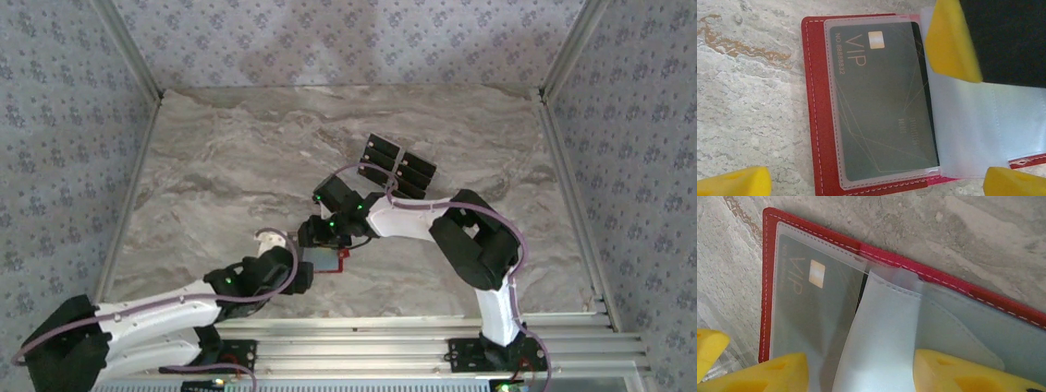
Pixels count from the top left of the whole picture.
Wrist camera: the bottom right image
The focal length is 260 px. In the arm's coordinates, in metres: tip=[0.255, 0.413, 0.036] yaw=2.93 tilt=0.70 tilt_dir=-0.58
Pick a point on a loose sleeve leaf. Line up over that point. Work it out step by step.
Loose sleeve leaf: at (877, 318)
Spot straight below the gripper: (867, 358)
Error right in the picture ~ 0.004 m
Error up in the picture ~ 0.017 m
Picture right, in the arm's axes = (cos(yaw), sin(yaw)) = (cos(2.93), sin(2.93)) = (-0.978, 0.210)
Picture up, in the arm's axes = (-sin(yaw), cos(yaw)) = (-0.210, -0.978)
Move = error right * picture right + error up * picture up = 0.004 * (-0.978, 0.210) + 0.017 * (-0.210, -0.978) = (-0.007, -0.016) m
Goal = tip + move = (0.255, 0.413) + (-0.007, -0.016) = (0.248, 0.397) m
Length of the move = sqrt((-0.007)**2 + (-0.016)**2) = 0.017 m
Lined up before the move (within 0.02 m)? 0.017 < 0.02, so yes
